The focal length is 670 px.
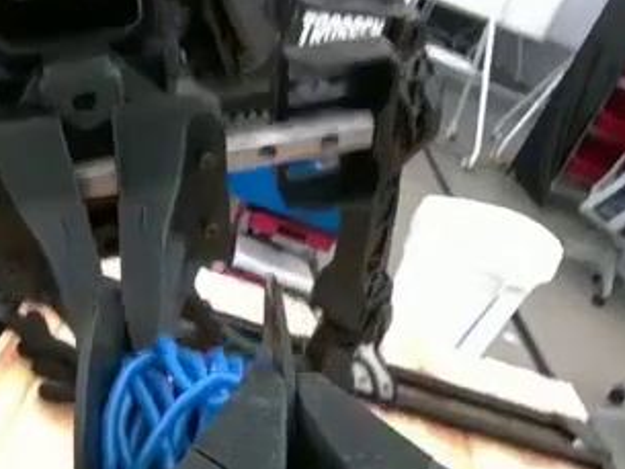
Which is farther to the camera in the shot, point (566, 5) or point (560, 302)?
point (566, 5)

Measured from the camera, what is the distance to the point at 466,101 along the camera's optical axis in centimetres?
542.9

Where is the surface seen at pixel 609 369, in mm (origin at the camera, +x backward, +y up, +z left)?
(-2959, -582, -1248)

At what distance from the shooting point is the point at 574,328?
319.1cm

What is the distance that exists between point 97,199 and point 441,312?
1849 mm

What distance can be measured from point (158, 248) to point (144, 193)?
0.059ft

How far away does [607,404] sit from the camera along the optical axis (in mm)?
2683

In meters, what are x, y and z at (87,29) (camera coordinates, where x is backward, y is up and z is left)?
(-0.190, 0.060, 0.066)

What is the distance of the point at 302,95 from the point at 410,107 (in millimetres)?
291

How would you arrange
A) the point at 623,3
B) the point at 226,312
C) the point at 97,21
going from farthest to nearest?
1. the point at 623,3
2. the point at 226,312
3. the point at 97,21

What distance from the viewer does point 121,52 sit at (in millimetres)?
195

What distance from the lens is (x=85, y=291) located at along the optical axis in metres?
0.148

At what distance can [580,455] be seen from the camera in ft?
2.768

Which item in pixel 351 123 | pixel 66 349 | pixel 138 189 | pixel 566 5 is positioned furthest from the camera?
pixel 566 5

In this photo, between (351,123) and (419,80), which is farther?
(419,80)

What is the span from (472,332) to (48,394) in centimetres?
161.5

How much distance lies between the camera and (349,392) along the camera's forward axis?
78.6 cm

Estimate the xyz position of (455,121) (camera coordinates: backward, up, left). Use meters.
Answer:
(-5.395, 0.860, -1.081)

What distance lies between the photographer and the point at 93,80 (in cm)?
18.5

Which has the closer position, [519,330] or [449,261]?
[449,261]

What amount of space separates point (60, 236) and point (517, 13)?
5083mm

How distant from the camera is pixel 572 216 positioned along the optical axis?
14.686 ft

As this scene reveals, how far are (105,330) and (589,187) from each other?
484.9 cm
